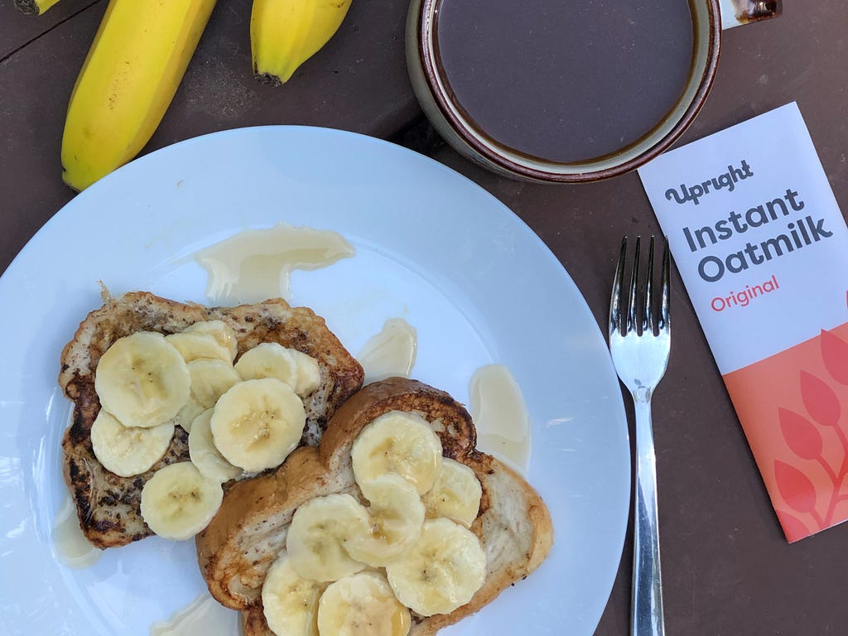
How wide does the fork tine @ [648, 294] measure (cm)? 0.4 cm.
I'm curious how wide the banana slice @ [439, 569] is. (Unit: cm) 3.8 cm.
how long is the french toast slice @ [168, 317] actually, not in the image
(Unit: cm) 11.1 cm.
Measure the fork tine @ [648, 294] for me, longest side. (Unit: cm) 4.0 cm.
